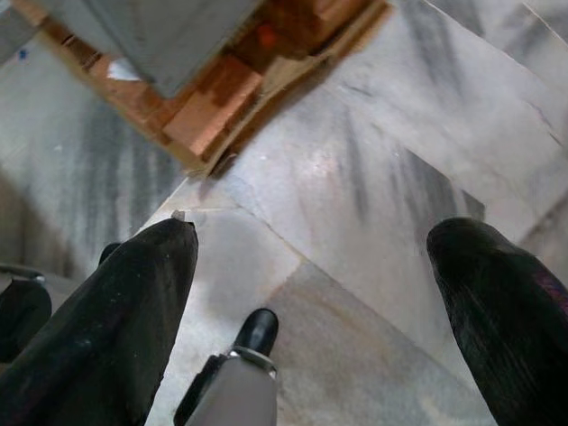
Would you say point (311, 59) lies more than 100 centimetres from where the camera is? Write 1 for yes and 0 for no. 0
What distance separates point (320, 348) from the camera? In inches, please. It's roughly 27.4 inches from the lens.
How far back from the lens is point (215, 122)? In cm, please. I'd say 68.9 centimetres.
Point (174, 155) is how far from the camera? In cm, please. The depth is 73.8 centimetres.
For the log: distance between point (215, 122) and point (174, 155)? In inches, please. The distance is about 4.7 inches.
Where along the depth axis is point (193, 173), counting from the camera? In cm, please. About 74.2 centimetres.
